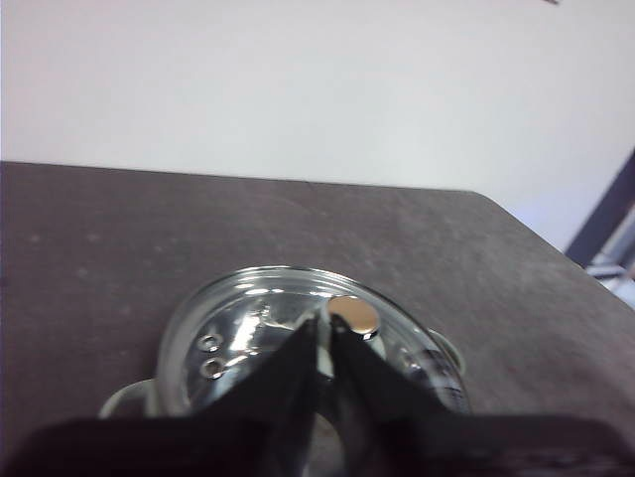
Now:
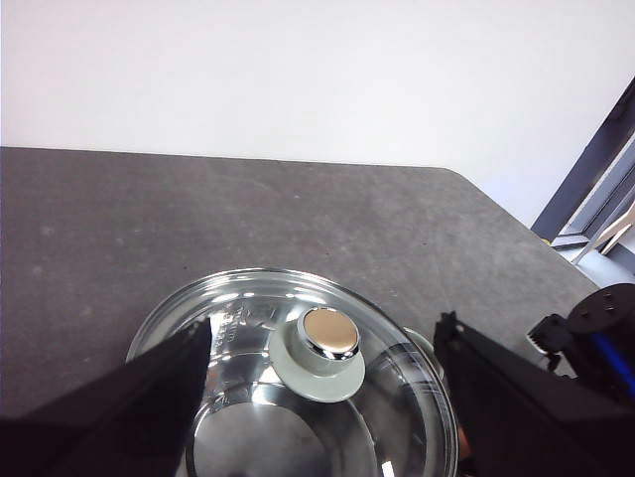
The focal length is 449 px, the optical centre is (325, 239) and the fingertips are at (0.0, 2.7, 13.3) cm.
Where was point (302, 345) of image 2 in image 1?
[324, 328]
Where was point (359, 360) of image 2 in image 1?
[379, 345]
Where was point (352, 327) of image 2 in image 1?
[373, 313]
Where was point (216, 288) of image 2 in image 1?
[245, 283]
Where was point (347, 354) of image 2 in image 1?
[367, 335]
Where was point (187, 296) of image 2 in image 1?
[218, 289]
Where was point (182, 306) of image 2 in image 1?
[213, 298]
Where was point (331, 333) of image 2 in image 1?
[353, 317]
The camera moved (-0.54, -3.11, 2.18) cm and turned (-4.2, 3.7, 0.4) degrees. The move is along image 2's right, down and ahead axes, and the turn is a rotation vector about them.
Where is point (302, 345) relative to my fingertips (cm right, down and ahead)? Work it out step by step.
Same point in image 1: (324, 328)
Lens distortion: small
Corrected for the turn = (324, 328) rotated by (4.2, -3.7, -0.4) degrees = (296, 294)
Shift in y = 294 − 345 = -51 px
Pixels from centre = 294 − 239 = 55 px
Depth = (focal length × move down − pixels from centre × move ahead) ÷ shift = (449 × (-3.11) − 55 × 2.18) ÷ (-51) = (-1396.39 − 119.9) ÷ (-51) = -1516.29 ÷ (-51) = 29.7 cm
Right of the camera = (x − centre x) × depth ÷ focal length = (302 − 325) × 29.7 ÷ 449 = -1.5 cm
Down from the camera = (y − centre y) × depth ÷ focal length = (345 − 239) × 29.7 ÷ 449 = 7.0 cm
From the fingertips = (right, down, depth) − fingertips = (-1.5, 7.0, 29.7) − (0.0, 2.7, 13.3) = (-1.5, 4.3, 16.4) cm
Is that point where the fingertips would close? no
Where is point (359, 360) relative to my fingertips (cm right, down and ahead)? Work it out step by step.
Same point in image 1: (379, 345)
Lens distortion: small
Corrected for the turn = (379, 345) rotated by (4.2, -3.7, -0.4) degrees = (350, 310)
Shift in y = 310 − 360 = -50 px
Pixels from centre = 310 − 239 = 71 px
Depth = (focal length × move down − pixels from centre × move ahead) ÷ shift = (449 × (-3.11) − 71 × 2.18) ÷ (-50) = (-1396.39 − 154.78) ÷ (-50) = -1551.17 ÷ (-50) = 31.0 cm
Right of the camera = (x − centre x) × depth ÷ focal length = (359 − 325) × 31.0 ÷ 449 = 2.3 cm
Down from the camera = (y − centre y) × depth ÷ focal length = (360 − 239) × 31.0 ÷ 449 = 8.4 cm
From the fingertips = (right, down, depth) − fingertips = (2.3, 8.4, 31.0) − (0.0, 2.7, 13.3) = (2.3, 5.7, 17.7) cm
Is that point where the fingertips would close? no
